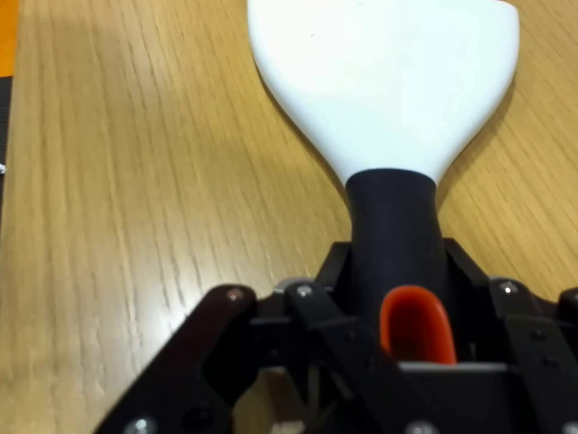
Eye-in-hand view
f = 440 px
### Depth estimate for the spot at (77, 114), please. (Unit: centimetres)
I'd say 21.3 centimetres.

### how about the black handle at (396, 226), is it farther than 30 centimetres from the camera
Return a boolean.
false

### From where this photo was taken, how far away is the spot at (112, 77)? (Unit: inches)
9.0 inches.

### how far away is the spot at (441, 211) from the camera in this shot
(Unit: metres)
0.193 metres, roughly.

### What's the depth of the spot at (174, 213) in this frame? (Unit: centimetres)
Maybe 18.7 centimetres.

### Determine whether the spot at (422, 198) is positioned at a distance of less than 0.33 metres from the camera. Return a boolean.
true

